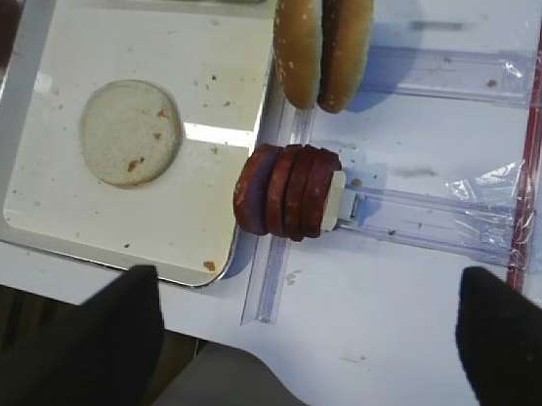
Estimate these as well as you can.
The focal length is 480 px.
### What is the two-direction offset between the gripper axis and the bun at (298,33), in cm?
1 to the left and 5 up

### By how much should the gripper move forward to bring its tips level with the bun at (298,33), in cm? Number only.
19

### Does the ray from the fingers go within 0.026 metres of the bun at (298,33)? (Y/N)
N

